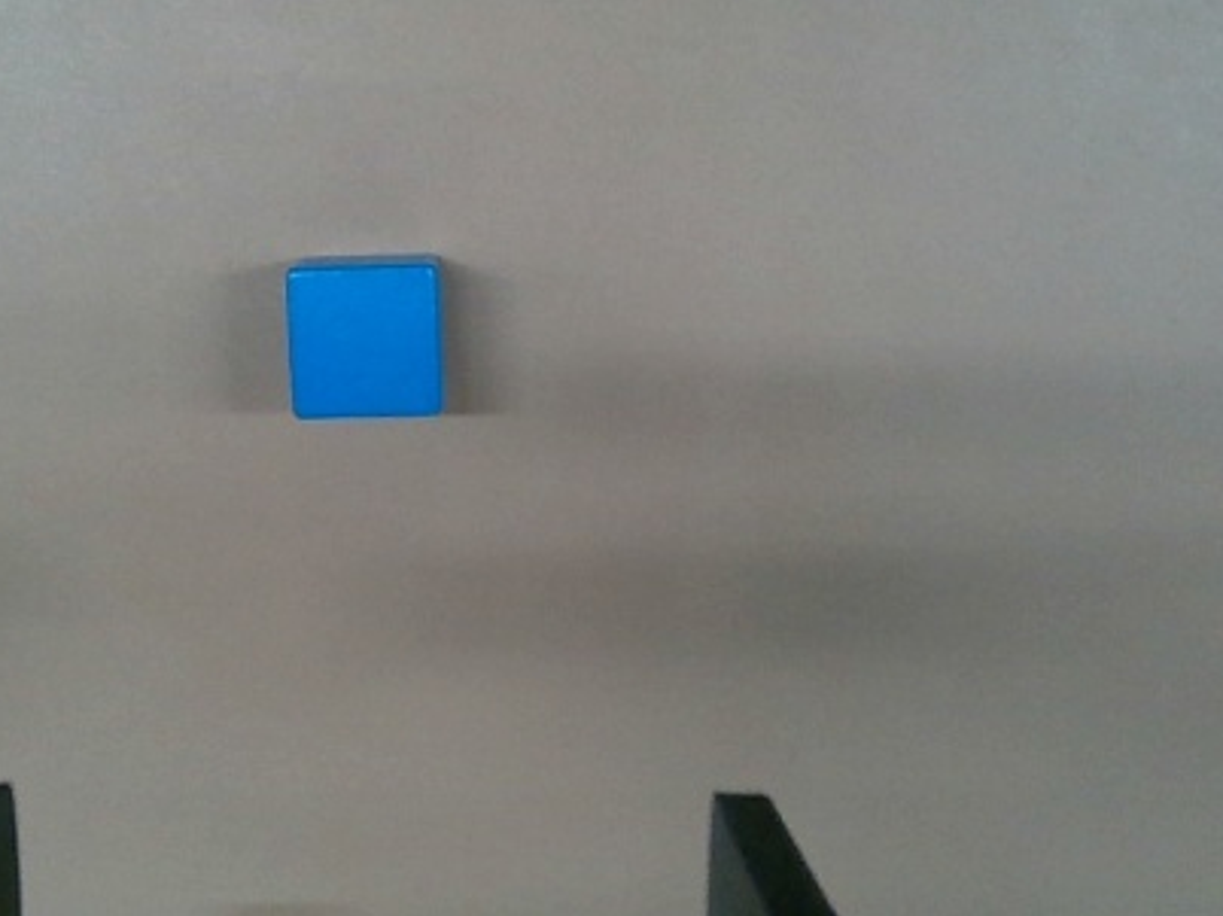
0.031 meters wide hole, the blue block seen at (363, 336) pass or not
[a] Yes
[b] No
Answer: b
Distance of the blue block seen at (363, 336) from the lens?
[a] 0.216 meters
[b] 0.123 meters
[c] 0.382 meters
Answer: c
